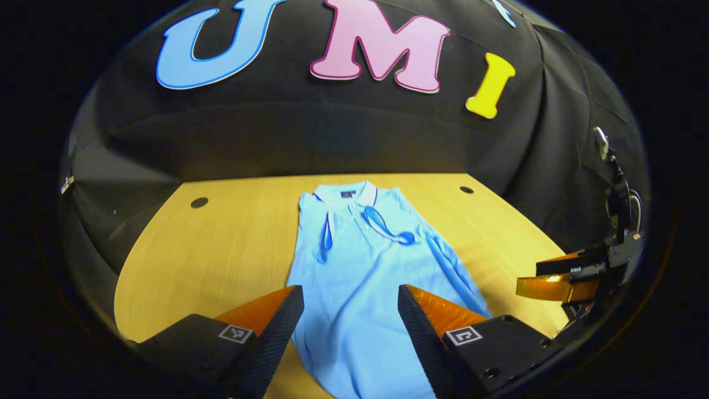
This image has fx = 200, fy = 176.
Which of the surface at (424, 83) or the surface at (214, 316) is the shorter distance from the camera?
Going with the surface at (214, 316).

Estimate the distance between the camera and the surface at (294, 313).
Estimated at 10.9 cm.

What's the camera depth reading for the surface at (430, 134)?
That's 53.9 cm.

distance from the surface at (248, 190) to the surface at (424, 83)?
Around 57.4 cm, point to point.

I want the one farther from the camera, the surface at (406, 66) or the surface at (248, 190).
The surface at (248, 190), it's more distant.

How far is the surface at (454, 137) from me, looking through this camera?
Somewhere near 55.8 cm.

